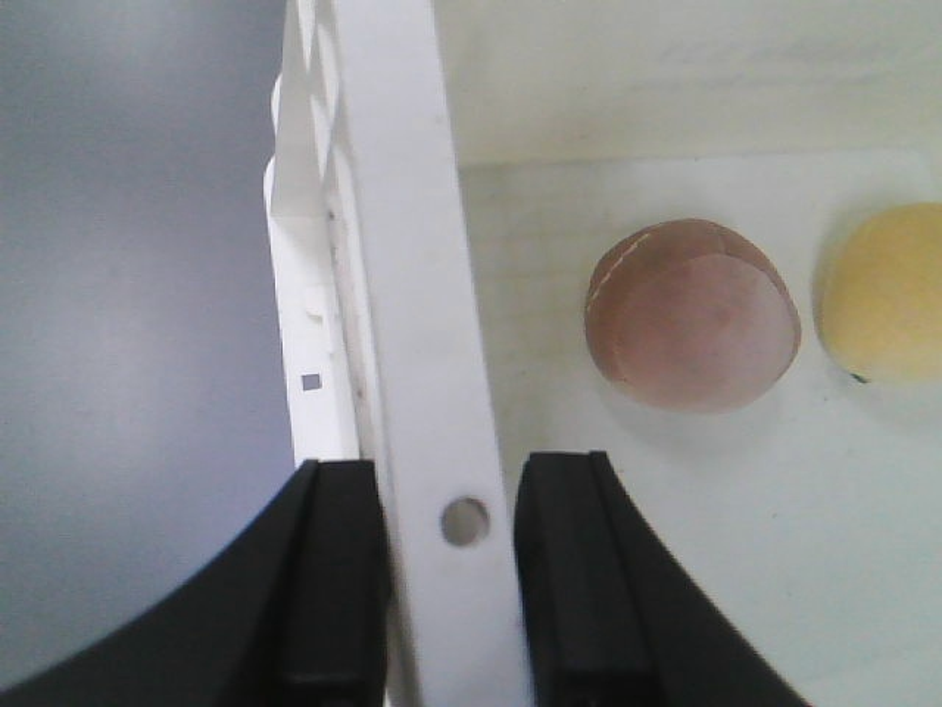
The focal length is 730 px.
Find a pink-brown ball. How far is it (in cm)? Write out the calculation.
Location: (692, 312)
Edge pixels: (585, 315), (797, 315)
Size in pixels = 797 - 585 = 212 px
True size ≈ 8.8 cm
Distance from the camera = focal length × true size / size in pixels = 730 × 8.8 / 212 = 30.3 cm
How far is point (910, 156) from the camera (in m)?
0.405
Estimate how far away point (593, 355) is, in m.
0.331
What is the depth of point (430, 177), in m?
0.094
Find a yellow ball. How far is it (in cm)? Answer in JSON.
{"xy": [886, 289], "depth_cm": 33.2}
